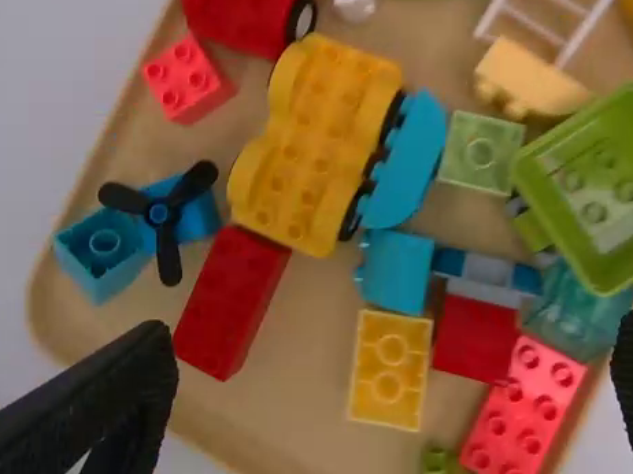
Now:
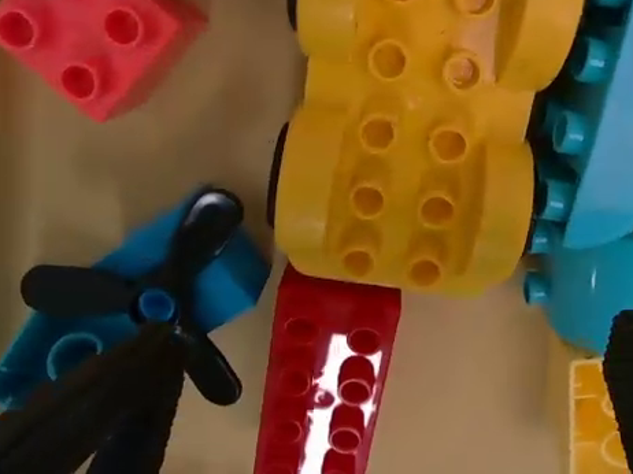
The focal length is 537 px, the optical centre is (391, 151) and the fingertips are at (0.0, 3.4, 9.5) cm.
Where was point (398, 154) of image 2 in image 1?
[299, 165]
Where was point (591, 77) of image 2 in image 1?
[388, 145]
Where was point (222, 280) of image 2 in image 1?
[195, 214]
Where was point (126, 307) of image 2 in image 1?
[144, 211]
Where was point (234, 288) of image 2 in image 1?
[200, 222]
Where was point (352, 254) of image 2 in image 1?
[261, 211]
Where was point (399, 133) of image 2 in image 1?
[300, 154]
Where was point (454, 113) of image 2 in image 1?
[328, 151]
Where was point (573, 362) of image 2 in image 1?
[361, 310]
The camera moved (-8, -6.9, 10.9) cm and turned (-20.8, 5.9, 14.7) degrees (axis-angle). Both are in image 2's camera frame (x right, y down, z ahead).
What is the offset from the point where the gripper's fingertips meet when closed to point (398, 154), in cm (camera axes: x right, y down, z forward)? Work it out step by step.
Same point in image 1: (299, 165)
Lens distortion: small
Corrected for the turn = (299, 165) rotated by (20.8, -5.9, -14.7) degrees = (215, -4)
Parallax in x = 215 - 398 = -183 px
Pixels from centre = 215 - 391 = -176 px
Depth = (focal length * move right - pixels from centre * move ahead) / parallax = (537 * (-8) - (-176) * 10.9) / (-183) = (-4296 - (-1918.4)) / (-183) = -2377.6 / (-183) = 13.0 cm
Right of the camera = (x - centre x) * depth / focal length = (398 - 391) * 13.0 / 537 = 0.2 cm
Down from the camera = (y - centre y) * depth / focal length = (154 - 151) * 13.0 / 537 = 0.1 cm
From the fingertips = (right, down, depth) - fingertips = (0.2, 0.1, 13.0) - (0.0, 3.4, 9.5) = (0.2, -3.3, 3.5) cm
Between the fingers? no
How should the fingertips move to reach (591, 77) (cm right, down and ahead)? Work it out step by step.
Same point in image 1: (388, 145)
Lens distortion: small
Corrected for the turn = (388, 145) rotated by (20.8, -5.9, -14.7) degrees = (302, -50)
Parallax in x = 302 - 591 = -289 px
Pixels from centre = 302 - 391 = -89 px
Depth = (focal length * move right - pixels from centre * move ahead) / parallax = (537 * (-8) - (-89) * 10.9) / (-289) = (-4296 - (-970.1)) / (-289) = -3325.9 / (-289) = 11.5 cm
Right of the camera = (x - centre x) * depth / focal length = (591 - 391) * 11.5 / 537 = 4.3 cm
Down from the camera = (y - centre y) * depth / focal length = (77 - 151) * 11.5 / 537 = -1.6 cm
From the fingertips = (right, down, depth) - fingertips = (4.3, -1.6, 11.5) - (0.0, 3.4, 9.5) = (4.3, -5.0, 2.0) cm
Between the fingers? no
